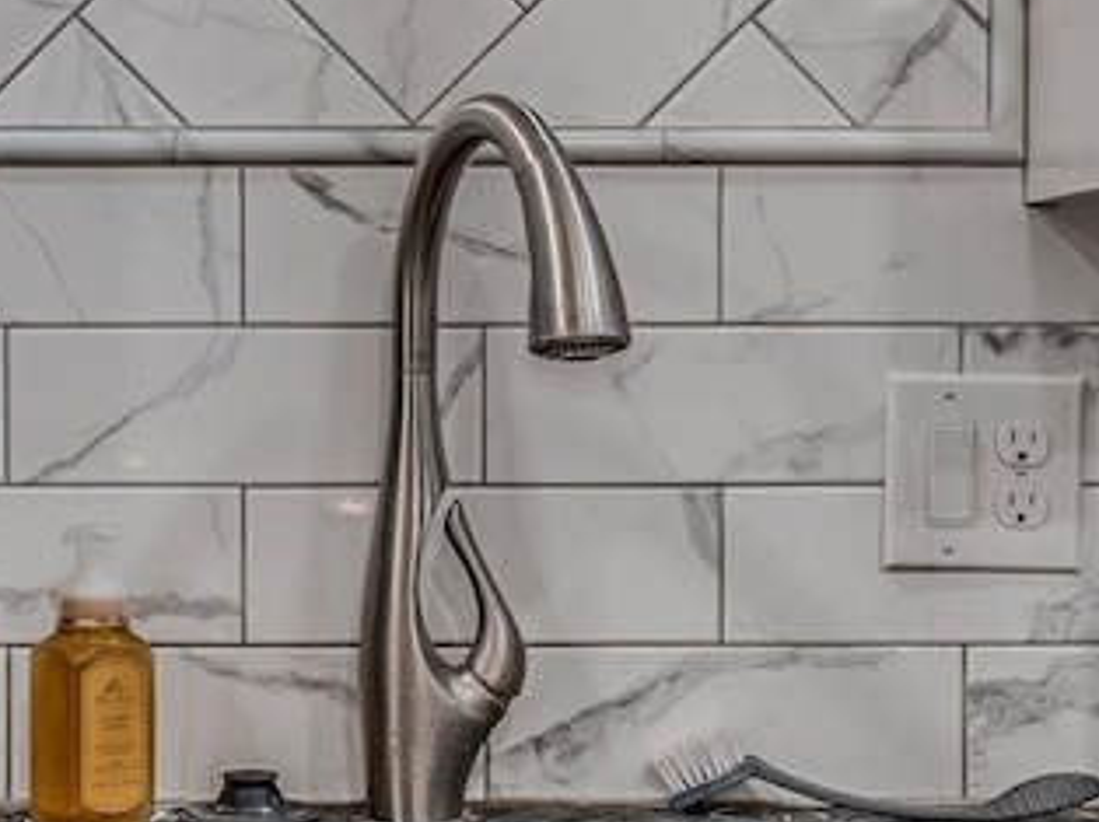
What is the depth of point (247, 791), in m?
1.27
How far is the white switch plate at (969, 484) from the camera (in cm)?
131.8
